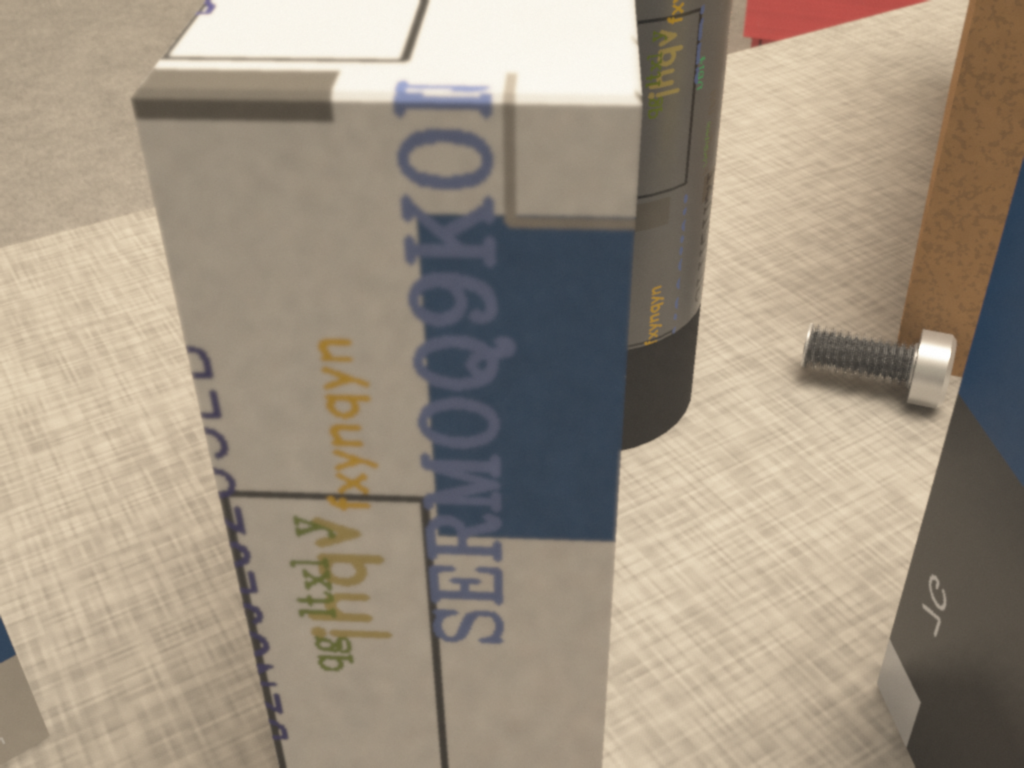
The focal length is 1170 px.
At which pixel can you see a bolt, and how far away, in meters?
(887,360), 0.386 meters

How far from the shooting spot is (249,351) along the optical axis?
14.3 centimetres

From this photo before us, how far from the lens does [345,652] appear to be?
17.7cm

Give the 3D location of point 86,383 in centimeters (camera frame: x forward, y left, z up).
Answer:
(40.6, 14.8, 0.0)

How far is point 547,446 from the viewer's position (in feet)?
0.49

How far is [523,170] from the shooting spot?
0.414 ft

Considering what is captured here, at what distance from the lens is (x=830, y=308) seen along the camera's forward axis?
17.26 inches

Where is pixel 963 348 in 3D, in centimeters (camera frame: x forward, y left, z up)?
(39.7, -15.3, 1.2)

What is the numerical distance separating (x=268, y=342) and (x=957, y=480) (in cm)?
16.3

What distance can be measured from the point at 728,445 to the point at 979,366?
14.7cm

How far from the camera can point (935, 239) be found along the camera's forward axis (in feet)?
1.24

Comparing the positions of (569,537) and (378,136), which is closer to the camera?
(378,136)

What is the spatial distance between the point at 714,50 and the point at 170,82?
0.21 meters

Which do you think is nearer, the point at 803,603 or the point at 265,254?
the point at 265,254

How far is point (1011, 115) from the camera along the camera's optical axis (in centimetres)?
34.7

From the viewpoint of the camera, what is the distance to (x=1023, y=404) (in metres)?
0.22

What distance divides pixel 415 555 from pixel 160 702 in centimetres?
16.6

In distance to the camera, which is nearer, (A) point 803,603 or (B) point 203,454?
(A) point 803,603
